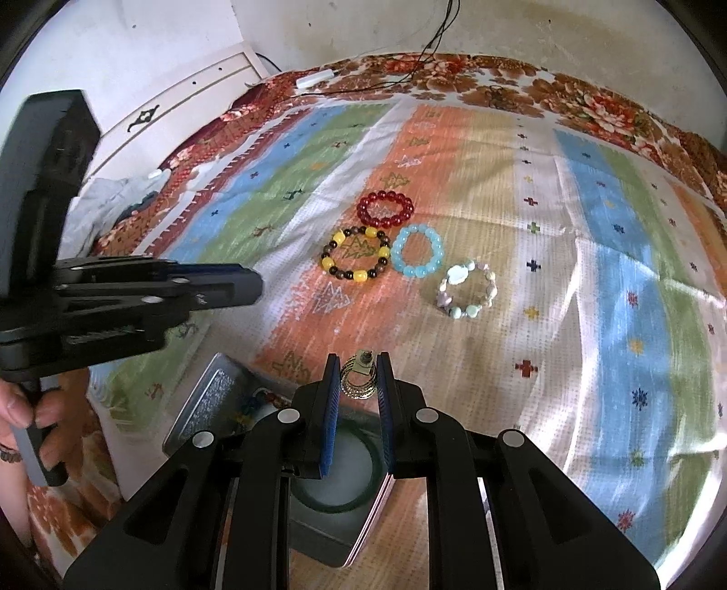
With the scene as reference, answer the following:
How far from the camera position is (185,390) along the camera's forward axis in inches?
8.92

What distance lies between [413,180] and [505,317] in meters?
0.233

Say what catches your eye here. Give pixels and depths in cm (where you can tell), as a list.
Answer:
- green bangle (336, 502)
- box lid (214, 400): 17.8 cm
- gold hoop earring (359, 379)
- open box (318, 540)

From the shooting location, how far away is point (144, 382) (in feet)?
0.789

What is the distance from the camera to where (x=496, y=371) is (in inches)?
7.89

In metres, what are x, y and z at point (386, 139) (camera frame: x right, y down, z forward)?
(0.045, -0.289, 0.450)

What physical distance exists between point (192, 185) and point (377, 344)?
0.568 m

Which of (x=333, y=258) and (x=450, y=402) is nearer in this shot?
(x=450, y=402)

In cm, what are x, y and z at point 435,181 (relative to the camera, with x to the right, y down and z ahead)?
(10.1, -16.1, 35.4)

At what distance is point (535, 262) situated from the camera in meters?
0.252

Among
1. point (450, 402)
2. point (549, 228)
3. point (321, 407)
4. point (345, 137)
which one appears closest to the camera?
point (321, 407)

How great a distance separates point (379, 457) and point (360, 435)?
2.2cm

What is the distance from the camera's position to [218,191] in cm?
45.9

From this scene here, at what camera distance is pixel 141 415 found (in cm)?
21.5

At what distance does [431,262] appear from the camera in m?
0.275

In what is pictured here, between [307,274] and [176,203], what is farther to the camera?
[176,203]

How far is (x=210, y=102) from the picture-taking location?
76.4 cm

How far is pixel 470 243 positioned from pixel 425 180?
133 mm
